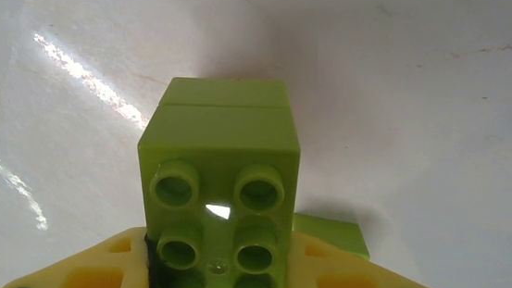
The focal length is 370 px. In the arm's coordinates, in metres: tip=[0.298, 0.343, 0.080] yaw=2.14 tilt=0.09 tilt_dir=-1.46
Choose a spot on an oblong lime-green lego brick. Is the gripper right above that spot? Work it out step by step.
Oblong lime-green lego brick: at (220, 175)
Going straight down, the gripper lands at: (219, 249)
Error right in the picture ≈ 0.001 m
Error up in the picture ≈ 0.029 m
Picture right, in the arm's axes = (cos(yaw), sin(yaw)) = (cos(2.14), sin(2.14)) = (-0.539, 0.842)
Picture up, in the arm's axes = (-sin(yaw), cos(yaw)) = (-0.842, -0.539)
Move = error right × picture right + error up × picture up = 0.001 × (-0.539, 0.842) + 0.029 × (-0.842, -0.539) = (-0.025, -0.015) m
New position = tip + move = (0.298, 0.343) + (-0.025, -0.015) = (0.273, 0.328) m
Length of the move = √((-0.025)² + (-0.015)²) = 0.029 m
Lined up (within 0.02 m)? 0.029 ≥ 0.02, so no
